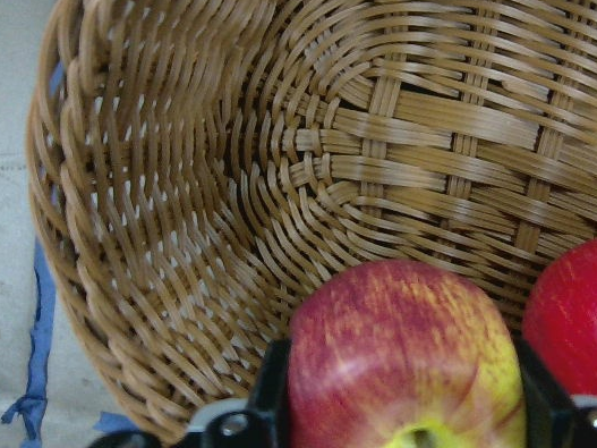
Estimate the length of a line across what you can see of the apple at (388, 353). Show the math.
True size ≈ 5.9 cm
Opposite edges: (290, 353), (514, 353)
Size in the image = 514 - 290 = 224 px
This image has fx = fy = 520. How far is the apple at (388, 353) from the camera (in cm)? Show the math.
Depth = focal length · true size / size in the image = 520 · 5.9 / 224 = 13.7 cm
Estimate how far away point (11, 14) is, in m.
0.19
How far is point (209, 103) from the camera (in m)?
0.18
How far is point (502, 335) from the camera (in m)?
0.14
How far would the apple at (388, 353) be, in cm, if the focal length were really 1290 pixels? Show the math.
Depth = focal length · true size / size in the image = 1290 · 5.9 / 224 = 34.0 cm
